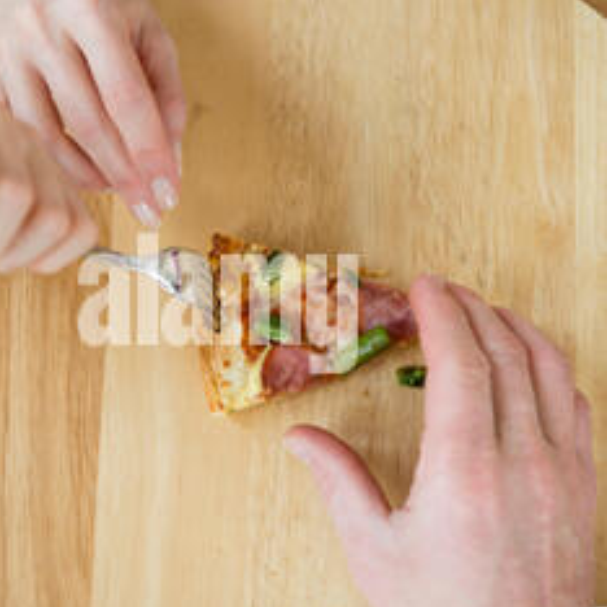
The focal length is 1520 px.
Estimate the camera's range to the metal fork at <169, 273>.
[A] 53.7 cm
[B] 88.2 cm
[B]
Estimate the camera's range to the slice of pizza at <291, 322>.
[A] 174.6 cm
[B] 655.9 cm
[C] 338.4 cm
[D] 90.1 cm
[D]
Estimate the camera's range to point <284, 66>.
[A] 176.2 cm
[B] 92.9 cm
[B]
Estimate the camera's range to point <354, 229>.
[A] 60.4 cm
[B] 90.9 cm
[B]
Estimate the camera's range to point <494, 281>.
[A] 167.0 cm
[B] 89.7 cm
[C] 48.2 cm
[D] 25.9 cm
[B]
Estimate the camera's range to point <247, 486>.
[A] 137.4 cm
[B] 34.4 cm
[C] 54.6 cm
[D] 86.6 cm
[D]
